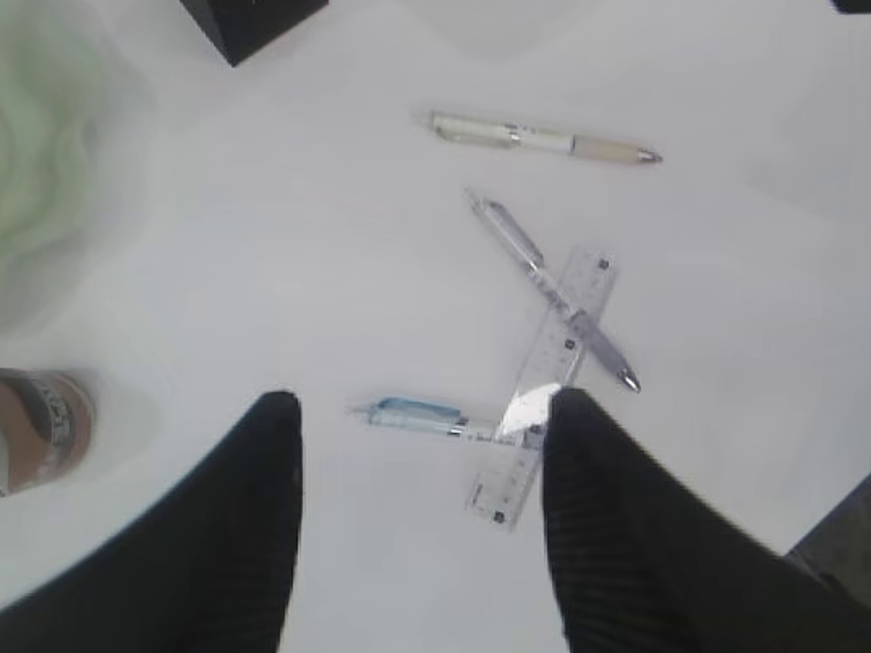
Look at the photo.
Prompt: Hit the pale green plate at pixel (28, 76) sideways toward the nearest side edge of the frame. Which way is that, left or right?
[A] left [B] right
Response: A

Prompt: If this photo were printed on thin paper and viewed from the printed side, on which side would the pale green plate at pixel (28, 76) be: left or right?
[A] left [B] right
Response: A

